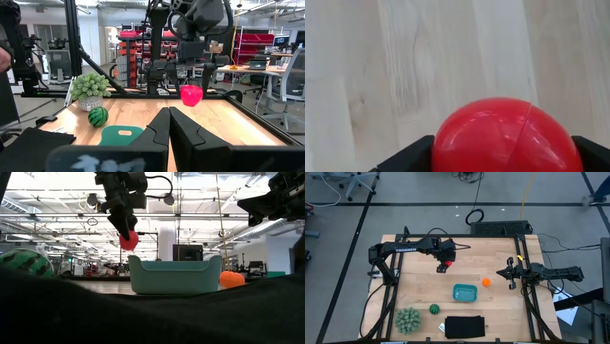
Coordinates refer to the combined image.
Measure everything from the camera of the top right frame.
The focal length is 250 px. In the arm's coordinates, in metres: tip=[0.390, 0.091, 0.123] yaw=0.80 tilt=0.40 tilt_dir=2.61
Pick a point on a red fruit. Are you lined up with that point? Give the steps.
Red fruit: pixel (505, 167)
Going straight down, the gripper lands at: (507, 150)
Offset right in the image ~ 0.000 m
Offset up in the image ~ -0.001 m
Image right, in the arm's axes = (cos(yaw), sin(yaw)) = (cos(0.80), sin(0.80)) = (0.697, 0.717)
Image up, in the arm's axes = (-sin(yaw), cos(yaw)) = (-0.717, 0.697)
Move = offset right * image right + offset up * image up = 0.000 * (0.697, 0.717) + (-0.001) * (-0.717, 0.697) = (0.001, -0.001) m
New position = tip + move = (0.390, 0.091) + (0.001, -0.001) = (0.391, 0.090) m
Distance to move = sqrt(0.001**2 + (-0.001)**2) = 0.001 m
Lined up (within 0.02 m)? 0.001 < 0.02, so yes
